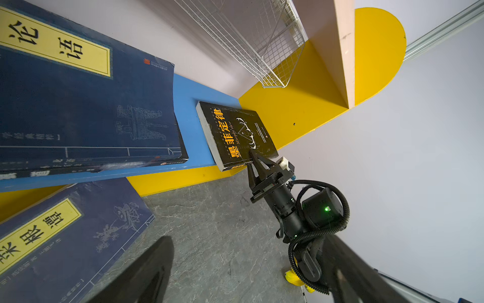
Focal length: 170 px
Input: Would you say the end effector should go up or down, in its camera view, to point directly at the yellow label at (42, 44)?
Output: up
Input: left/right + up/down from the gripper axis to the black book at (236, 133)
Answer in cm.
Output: left by 1.6 / down by 6.0
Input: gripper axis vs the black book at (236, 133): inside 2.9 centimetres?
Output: no
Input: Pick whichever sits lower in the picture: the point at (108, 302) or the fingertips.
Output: the point at (108, 302)
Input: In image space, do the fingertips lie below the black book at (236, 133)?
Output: yes
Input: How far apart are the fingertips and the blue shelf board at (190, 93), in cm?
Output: 35.1
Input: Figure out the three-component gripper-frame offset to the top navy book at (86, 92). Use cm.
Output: left by 15.8 / up by 5.9 / forward by 11.8
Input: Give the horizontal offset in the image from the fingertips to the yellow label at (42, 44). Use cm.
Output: left by 17.8
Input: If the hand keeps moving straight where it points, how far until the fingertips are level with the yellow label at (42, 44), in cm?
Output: 11.5
